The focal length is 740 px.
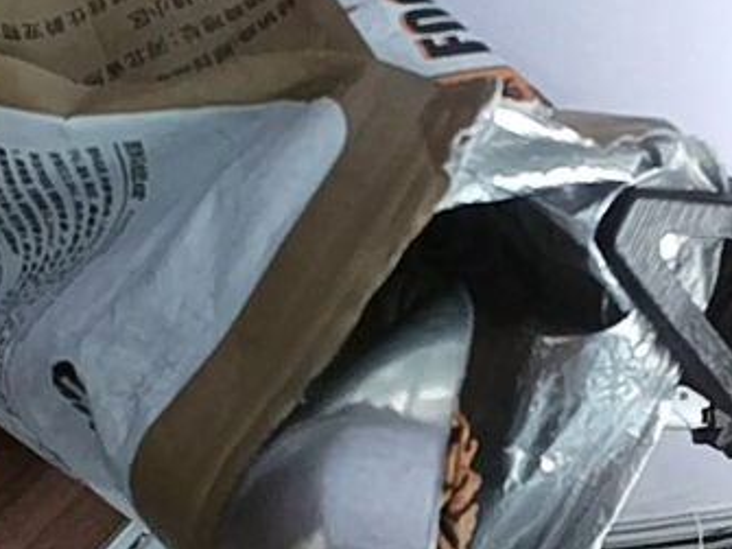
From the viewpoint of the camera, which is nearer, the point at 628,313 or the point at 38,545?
the point at 628,313

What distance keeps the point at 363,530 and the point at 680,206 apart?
4.68 inches

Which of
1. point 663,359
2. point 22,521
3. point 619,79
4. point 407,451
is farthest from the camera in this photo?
point 619,79

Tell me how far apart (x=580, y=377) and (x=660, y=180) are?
0.058 metres

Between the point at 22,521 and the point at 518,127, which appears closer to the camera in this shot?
the point at 518,127

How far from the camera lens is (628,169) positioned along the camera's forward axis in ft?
0.537

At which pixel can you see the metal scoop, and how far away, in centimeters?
(335,539), 9.0 centimeters

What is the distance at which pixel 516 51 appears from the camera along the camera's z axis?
639 mm

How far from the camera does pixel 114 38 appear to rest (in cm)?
18.3

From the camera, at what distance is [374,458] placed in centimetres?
9.7

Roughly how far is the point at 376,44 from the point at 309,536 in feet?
0.374

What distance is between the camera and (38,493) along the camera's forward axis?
1.001 feet

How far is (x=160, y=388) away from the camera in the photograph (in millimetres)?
113

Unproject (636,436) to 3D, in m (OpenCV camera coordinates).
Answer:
(0.078, 0.046, 0.198)

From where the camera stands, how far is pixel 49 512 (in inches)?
12.15

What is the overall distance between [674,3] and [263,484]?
25.02 inches

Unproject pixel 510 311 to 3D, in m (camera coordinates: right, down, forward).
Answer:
(0.040, 0.010, 0.204)

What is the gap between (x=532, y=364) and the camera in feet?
0.657
